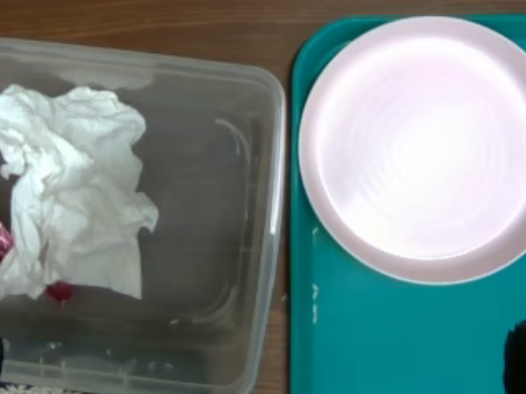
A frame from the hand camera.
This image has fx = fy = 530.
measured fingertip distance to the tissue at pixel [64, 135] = 11.3in
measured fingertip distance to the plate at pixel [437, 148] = 12.6in
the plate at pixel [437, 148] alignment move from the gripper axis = 5.2in right, then 3.7in down
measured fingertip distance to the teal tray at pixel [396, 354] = 12.4in
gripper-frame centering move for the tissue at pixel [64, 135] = 5.0in left, then 2.8in down
